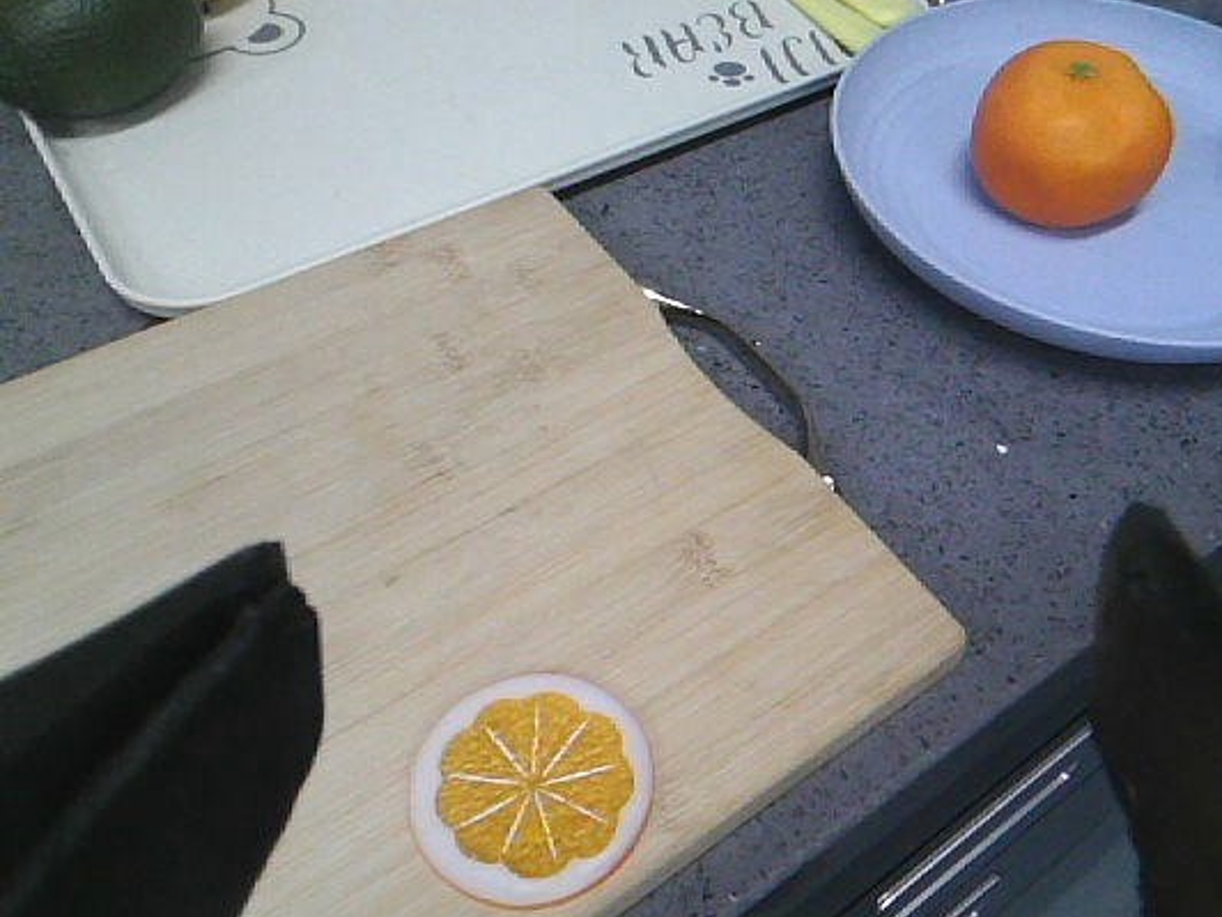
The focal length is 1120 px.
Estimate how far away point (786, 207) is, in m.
0.46
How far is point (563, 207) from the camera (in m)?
0.42
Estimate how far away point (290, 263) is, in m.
0.41
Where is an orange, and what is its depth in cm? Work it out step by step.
Position in the image: (1073, 125)
Edges: (972, 133), (1172, 133)
Size in the image = 1172 - 972 = 200 px
Actual size: about 7.3 cm
Depth = focal length * actual size / size in the image = 1120 * 7.3 / 200 = 40.9 cm
